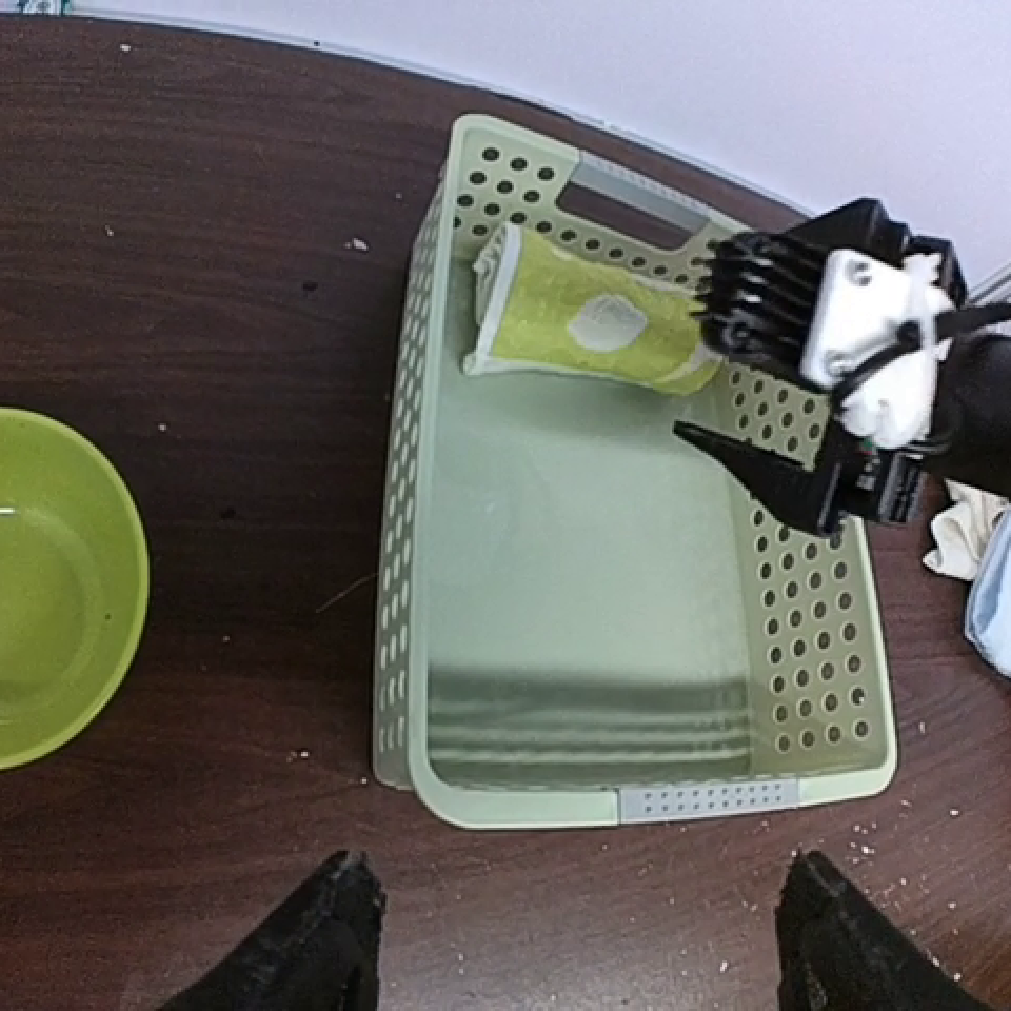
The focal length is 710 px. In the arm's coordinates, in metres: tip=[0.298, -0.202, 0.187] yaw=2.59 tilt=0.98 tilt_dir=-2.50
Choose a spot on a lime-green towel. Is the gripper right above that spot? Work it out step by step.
Lime-green towel: at (559, 310)
Where the gripper would land: (343, 855)
Error right in the picture ~ 0.056 m
Error up in the picture ~ 0.234 m
Picture right, in the arm's axes = (cos(yaw), sin(yaw)) = (cos(2.59), sin(2.59)) = (-0.852, 0.524)
Picture up, in the arm's axes = (-sin(yaw), cos(yaw)) = (-0.524, -0.852)
Move = error right * picture right + error up * picture up = 0.056 * (-0.852, 0.524) + 0.234 * (-0.524, -0.852) = (-0.170, -0.170) m
Target = tip + move = (0.298, -0.202) + (-0.170, -0.170) = (0.128, -0.372) m
Length of the move = sqrt((-0.170)**2 + (-0.170)**2) = 0.240 m
Lined up (within 0.02 m)? 0.240 >= 0.02, so no
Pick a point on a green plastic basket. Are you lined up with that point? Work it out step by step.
Green plastic basket: at (616, 647)
Where the gripper would land: (343, 855)
Error right in the picture ~ 0.116 m
Error up in the picture ~ 0.100 m
Picture right, in the arm's axes = (cos(yaw), sin(yaw)) = (cos(2.59), sin(2.59)) = (-0.852, 0.524)
Picture up, in the arm's axes = (-sin(yaw), cos(yaw)) = (-0.524, -0.852)
Move = error right * picture right + error up * picture up = 0.116 * (-0.852, 0.524) + 0.100 * (-0.524, -0.852) = (-0.151, -0.024) m
Target = tip + move = (0.298, -0.202) + (-0.151, -0.024) = (0.147, -0.226) m
Length of the move = sqrt((-0.151)**2 + (-0.024)**2) = 0.153 m
Lined up (within 0.02 m)? 0.153 >= 0.02, so no
